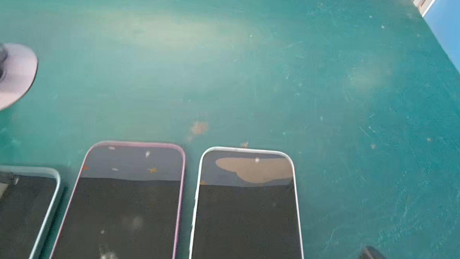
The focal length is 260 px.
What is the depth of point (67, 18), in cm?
28.6
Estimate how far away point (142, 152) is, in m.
0.199
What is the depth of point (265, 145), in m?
0.221
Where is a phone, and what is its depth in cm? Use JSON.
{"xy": [122, 213], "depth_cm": 17.2}
